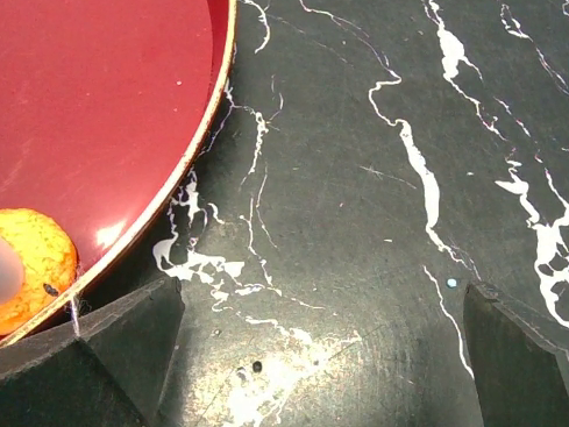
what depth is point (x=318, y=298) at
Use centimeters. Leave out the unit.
17.4
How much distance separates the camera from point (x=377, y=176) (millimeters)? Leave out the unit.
196
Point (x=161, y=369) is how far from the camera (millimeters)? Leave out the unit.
138
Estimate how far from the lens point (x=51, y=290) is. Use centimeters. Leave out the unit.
16.3
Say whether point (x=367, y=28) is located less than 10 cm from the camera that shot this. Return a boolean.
False
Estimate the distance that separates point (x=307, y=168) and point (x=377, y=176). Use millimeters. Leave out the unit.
27
